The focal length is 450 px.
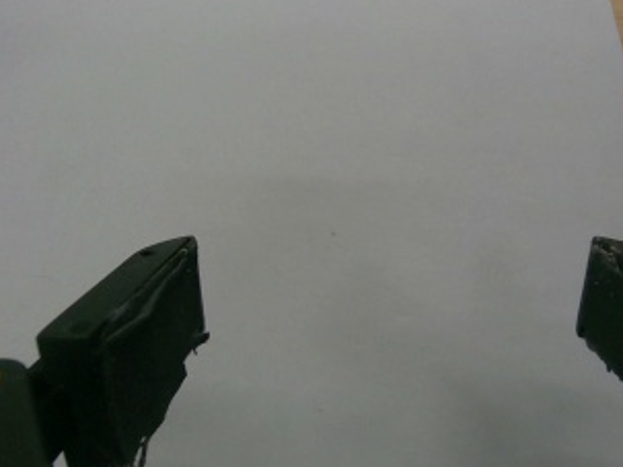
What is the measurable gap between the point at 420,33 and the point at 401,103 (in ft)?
0.181

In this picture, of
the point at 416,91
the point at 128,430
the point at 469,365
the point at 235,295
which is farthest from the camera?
the point at 416,91

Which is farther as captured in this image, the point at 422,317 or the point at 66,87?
the point at 66,87

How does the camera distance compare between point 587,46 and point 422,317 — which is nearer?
point 422,317

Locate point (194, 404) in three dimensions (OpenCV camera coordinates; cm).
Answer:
(-3.4, 5.0, 13.4)

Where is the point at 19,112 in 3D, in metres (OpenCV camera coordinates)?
(-0.137, -0.058, 0.223)

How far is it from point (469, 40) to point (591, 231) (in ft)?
0.395

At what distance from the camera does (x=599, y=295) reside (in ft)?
0.265

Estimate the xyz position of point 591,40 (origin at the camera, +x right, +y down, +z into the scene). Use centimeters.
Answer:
(13.9, -9.6, 20.9)

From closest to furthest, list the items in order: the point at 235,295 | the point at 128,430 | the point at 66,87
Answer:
the point at 128,430 → the point at 235,295 → the point at 66,87

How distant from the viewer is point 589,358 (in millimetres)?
127

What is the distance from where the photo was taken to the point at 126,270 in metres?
0.082

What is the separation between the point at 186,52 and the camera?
23.8cm

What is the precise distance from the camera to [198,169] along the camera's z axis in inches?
7.39

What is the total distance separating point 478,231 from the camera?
156mm

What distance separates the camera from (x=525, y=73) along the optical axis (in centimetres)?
20.1

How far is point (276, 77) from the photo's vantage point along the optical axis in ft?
0.714

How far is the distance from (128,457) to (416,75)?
7.56 inches

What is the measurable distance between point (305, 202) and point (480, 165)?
0.233ft

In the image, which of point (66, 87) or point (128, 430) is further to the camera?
point (66, 87)

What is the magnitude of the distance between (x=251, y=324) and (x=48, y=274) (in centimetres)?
7.8

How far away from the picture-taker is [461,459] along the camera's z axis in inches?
4.61

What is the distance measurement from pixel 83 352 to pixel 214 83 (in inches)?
7.12
